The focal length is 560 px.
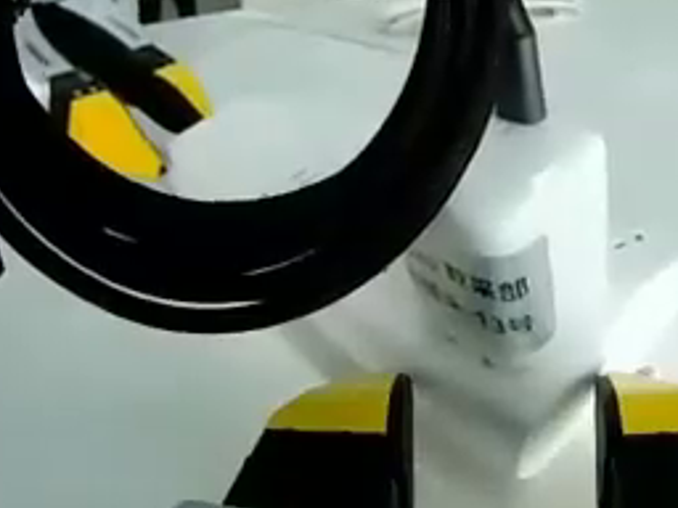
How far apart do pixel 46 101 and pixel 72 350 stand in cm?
11.8

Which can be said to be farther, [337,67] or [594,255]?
[337,67]

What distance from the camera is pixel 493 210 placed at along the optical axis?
97 mm

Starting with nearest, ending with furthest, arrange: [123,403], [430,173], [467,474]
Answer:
1. [430,173]
2. [467,474]
3. [123,403]

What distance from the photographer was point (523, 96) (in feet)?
0.331

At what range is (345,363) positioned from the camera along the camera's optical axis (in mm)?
174

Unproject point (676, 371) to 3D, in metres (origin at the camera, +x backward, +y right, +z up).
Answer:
(-0.152, 0.102, -0.042)

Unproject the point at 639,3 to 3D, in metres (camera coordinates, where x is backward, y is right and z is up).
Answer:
(-0.671, 0.428, 0.361)

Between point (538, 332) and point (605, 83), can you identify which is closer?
point (538, 332)

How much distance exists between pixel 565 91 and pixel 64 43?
0.326 metres

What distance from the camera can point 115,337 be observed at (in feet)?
0.610

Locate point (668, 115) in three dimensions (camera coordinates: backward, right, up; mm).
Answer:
(-316, 216, 88)

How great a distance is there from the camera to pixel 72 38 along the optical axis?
25.6cm

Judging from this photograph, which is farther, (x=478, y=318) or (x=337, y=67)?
(x=337, y=67)

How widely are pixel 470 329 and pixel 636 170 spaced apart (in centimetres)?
19.0

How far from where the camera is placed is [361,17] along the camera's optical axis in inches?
23.88

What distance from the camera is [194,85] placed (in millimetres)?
275

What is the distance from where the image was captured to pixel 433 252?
0.383 feet

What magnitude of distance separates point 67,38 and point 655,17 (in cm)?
67.0

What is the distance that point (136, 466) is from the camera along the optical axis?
0.143 meters

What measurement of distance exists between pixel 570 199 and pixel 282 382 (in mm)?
104

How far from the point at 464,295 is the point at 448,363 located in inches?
1.26

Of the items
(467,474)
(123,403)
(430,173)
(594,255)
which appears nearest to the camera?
(430,173)
